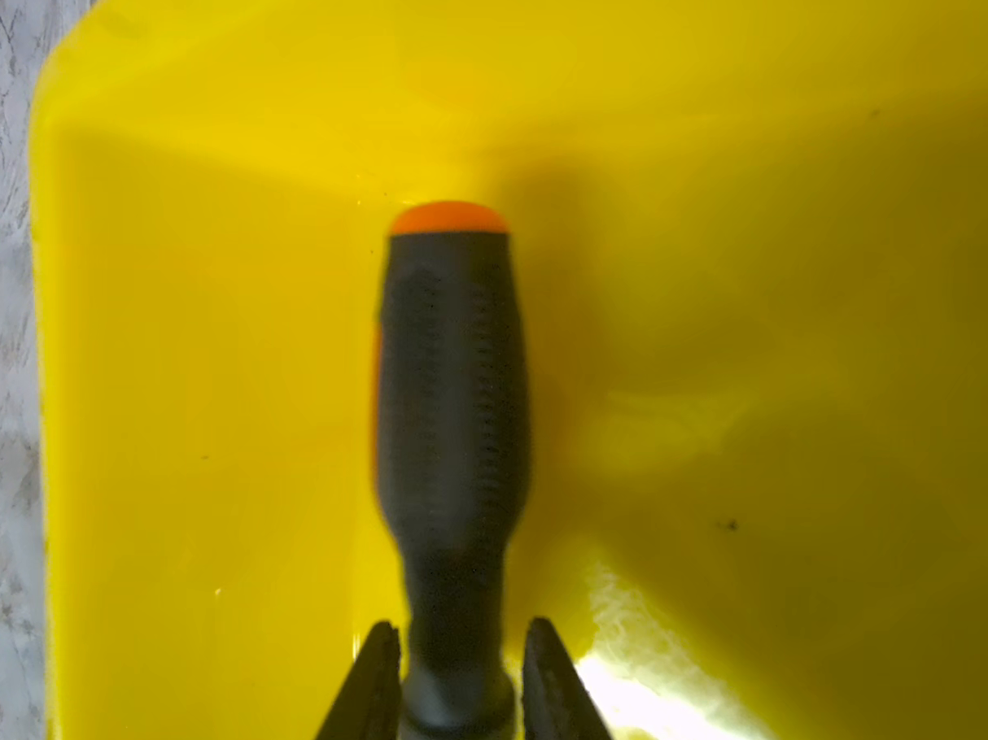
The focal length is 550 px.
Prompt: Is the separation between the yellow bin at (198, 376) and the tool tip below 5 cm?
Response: no

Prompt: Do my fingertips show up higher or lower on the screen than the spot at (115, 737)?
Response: higher

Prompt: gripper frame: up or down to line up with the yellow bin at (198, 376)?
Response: up

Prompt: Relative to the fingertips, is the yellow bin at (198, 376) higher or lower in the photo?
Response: higher

